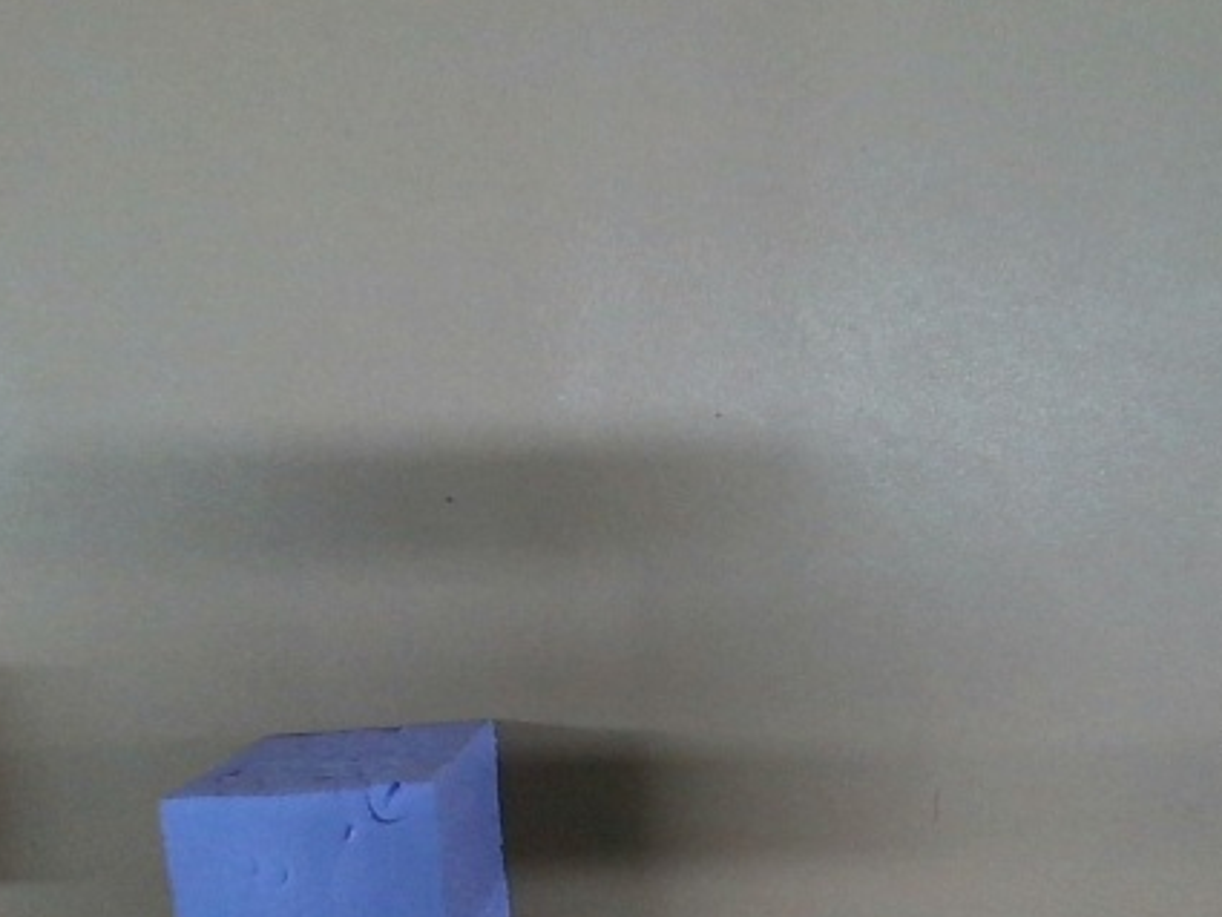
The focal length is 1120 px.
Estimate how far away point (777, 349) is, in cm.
29.1
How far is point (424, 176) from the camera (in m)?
0.28
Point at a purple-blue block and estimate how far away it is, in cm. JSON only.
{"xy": [337, 860], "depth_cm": 24.8}
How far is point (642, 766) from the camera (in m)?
0.31
